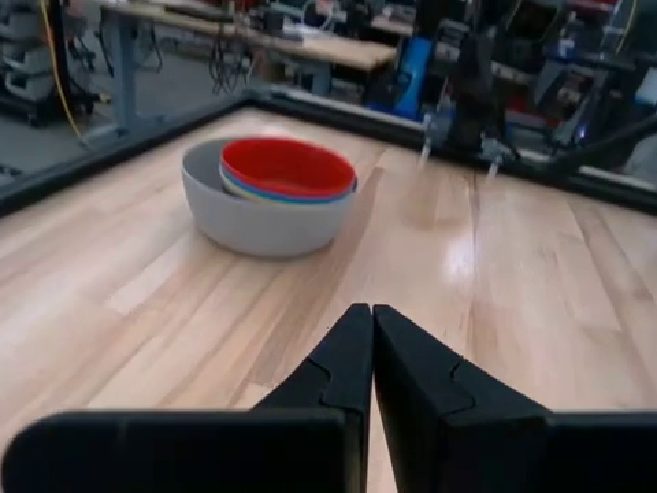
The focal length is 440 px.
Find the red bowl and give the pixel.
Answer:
(288, 166)

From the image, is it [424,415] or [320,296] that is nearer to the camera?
[424,415]

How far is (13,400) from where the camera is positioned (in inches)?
8.99

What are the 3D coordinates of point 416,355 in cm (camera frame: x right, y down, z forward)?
(1.5, 1.9, 7.6)

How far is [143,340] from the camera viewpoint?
0.915ft

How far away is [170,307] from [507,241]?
36.3 cm

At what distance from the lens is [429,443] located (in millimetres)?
63

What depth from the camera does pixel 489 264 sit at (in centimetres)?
43.9

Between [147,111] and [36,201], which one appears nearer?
[36,201]

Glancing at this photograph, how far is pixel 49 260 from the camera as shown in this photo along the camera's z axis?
32.8 centimetres

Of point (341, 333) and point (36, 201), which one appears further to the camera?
point (36, 201)

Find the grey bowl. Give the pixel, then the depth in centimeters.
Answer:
(249, 219), 34.4 centimeters

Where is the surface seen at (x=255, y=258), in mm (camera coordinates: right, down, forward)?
(-62, 10, 378)

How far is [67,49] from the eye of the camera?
2.634 m

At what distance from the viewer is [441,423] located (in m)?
0.058

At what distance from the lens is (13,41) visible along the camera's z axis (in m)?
2.451

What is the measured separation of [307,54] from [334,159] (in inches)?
67.00

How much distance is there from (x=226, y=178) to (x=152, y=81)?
3.725m

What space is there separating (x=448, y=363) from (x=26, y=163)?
269.3cm
